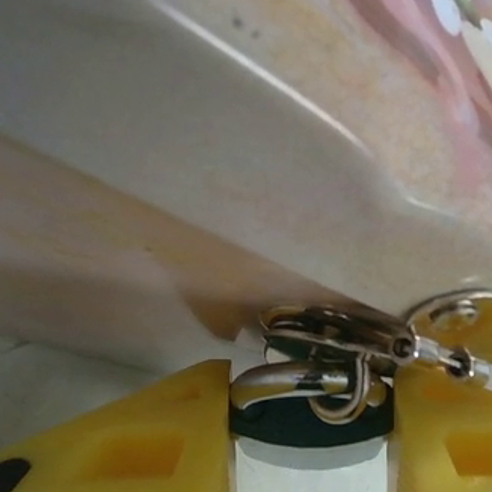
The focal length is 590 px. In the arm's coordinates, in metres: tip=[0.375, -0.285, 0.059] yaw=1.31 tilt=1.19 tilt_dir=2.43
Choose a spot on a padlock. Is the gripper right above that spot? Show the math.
Padlock: at (310, 430)
Going straight down, the gripper lands at: (313, 396)
Gap right in the image ≈ -0.006 m
Gap up in the image ≈ -0.006 m
Image right, in the arm's axes = (cos(yaw), sin(yaw)) = (cos(1.31), sin(1.31)) = (0.258, 0.966)
Image up, in the arm's axes = (-sin(yaw), cos(yaw)) = (-0.966, 0.258)
Move = gap right × image right + gap up × image up = -0.006 × (0.258, 0.966) + (-0.006) × (-0.966, 0.258) = (0.004, -0.007) m
Goal = tip + move = (0.375, -0.285) + (0.004, -0.007) = (0.379, -0.292) m
Distance to move = √(0.004² + (-0.007)²) = 0.008 m
Lined up (within 0.02 m)? 0.008 < 0.02, so yes
